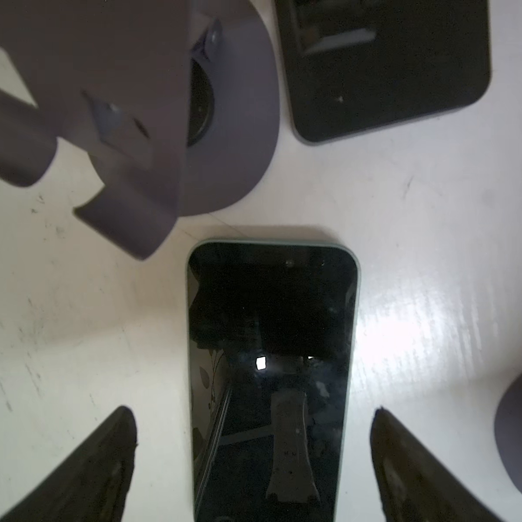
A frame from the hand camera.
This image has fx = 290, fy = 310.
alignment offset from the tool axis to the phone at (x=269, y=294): 1 centimeter right; 2 centimeters up
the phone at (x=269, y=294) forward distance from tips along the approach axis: 4 centimeters
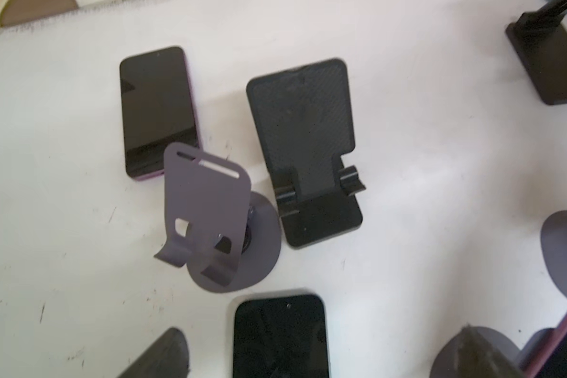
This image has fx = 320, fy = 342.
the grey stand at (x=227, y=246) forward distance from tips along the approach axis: 11 centimeters
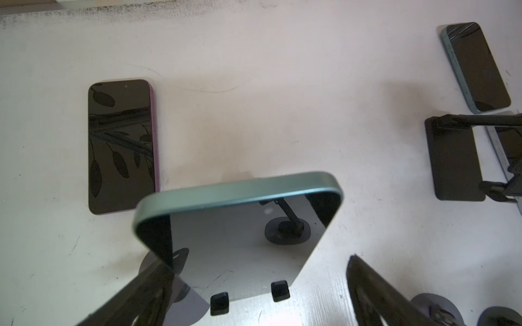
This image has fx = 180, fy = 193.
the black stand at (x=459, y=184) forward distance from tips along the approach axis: 15 centimeters
